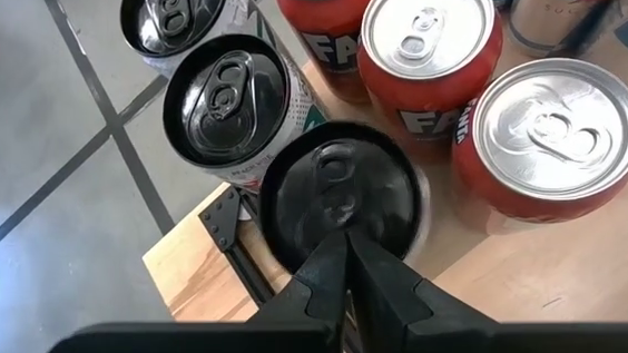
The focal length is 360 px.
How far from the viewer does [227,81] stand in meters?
0.137

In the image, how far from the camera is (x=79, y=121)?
177.1cm

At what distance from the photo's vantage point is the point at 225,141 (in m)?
0.132

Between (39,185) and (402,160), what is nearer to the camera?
(402,160)

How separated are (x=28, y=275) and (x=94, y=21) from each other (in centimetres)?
131.9

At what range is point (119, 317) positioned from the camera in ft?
4.855

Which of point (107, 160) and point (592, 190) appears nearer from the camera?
point (592, 190)

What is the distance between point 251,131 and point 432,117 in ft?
0.290

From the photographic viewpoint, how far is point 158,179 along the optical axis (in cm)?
153.7

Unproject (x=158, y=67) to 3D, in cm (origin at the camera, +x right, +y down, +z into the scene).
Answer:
(-6.7, -4.7, 15.5)

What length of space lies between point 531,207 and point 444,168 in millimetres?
122

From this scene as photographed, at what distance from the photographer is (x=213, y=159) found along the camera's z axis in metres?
0.133

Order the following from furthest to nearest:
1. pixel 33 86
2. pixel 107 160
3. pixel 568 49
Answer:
pixel 33 86 → pixel 107 160 → pixel 568 49

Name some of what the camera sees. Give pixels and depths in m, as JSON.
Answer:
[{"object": "dark-topped can", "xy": [339, 198], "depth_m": 0.115}]

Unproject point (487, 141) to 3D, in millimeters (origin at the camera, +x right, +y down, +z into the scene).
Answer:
(66, -13, 137)

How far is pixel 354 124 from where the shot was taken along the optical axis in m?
0.118

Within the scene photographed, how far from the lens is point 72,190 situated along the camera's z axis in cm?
169.6

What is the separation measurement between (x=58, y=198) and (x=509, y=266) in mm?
1975
